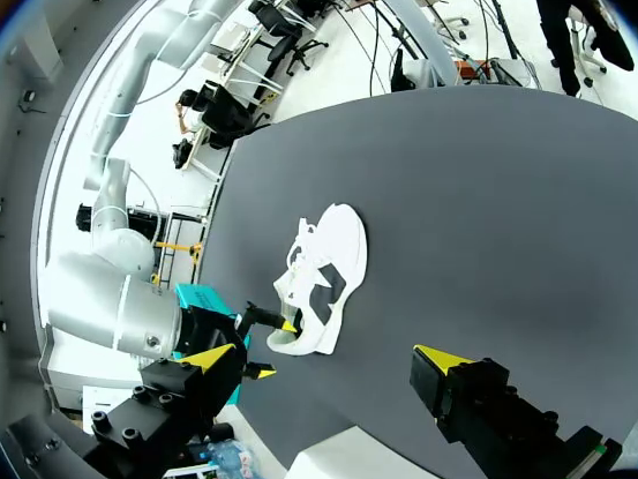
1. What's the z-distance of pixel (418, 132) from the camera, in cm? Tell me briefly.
The distance between the lens and pixel (418, 132) is 40.3 cm.
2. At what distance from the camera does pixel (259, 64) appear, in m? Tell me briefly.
Pixel (259, 64) sits 2.981 m from the camera.
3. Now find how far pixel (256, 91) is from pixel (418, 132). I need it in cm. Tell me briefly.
Going straight from pixel (418, 132) to pixel (256, 91) covers 370.9 cm.
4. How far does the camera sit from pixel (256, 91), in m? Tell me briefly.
Pixel (256, 91) lies at roughly 3.221 m from the camera.
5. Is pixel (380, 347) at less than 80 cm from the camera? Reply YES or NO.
YES
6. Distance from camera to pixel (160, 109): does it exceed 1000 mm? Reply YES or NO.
YES
